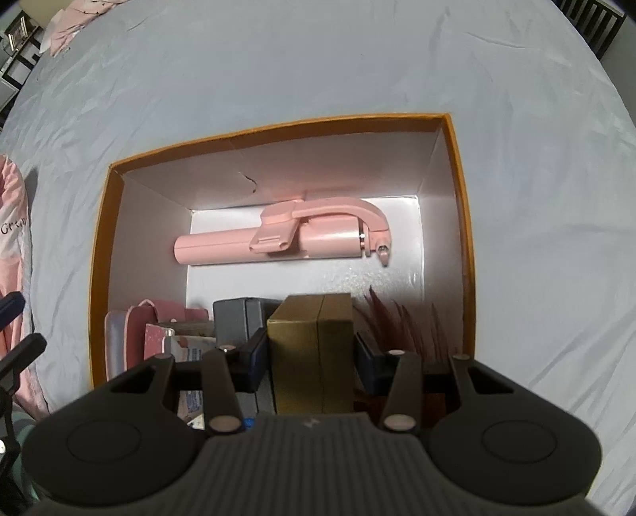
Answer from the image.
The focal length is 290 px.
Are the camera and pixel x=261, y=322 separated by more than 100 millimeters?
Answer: yes
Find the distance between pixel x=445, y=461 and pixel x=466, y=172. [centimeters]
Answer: about 26.7 centimeters
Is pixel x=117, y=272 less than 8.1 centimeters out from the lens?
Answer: no
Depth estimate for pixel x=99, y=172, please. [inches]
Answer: about 13.3 inches
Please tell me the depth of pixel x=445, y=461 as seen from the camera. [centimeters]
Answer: about 4.3 centimeters
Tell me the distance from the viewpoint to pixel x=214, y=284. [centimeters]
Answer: about 26.4 centimeters
